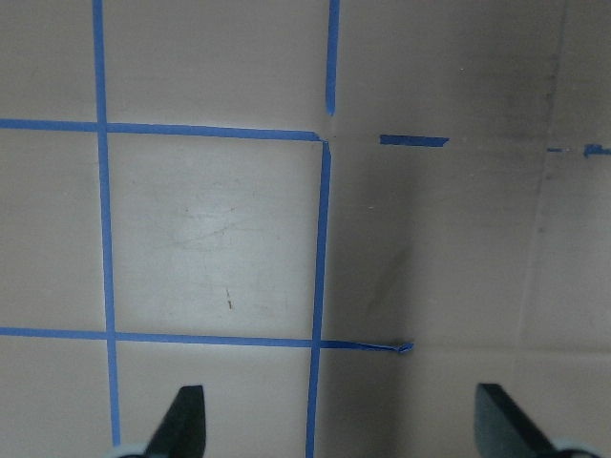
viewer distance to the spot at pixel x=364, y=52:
456 mm
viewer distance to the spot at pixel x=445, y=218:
492 mm
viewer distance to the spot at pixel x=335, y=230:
495 mm
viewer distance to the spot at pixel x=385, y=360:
526 mm
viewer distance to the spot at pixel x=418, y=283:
507 mm
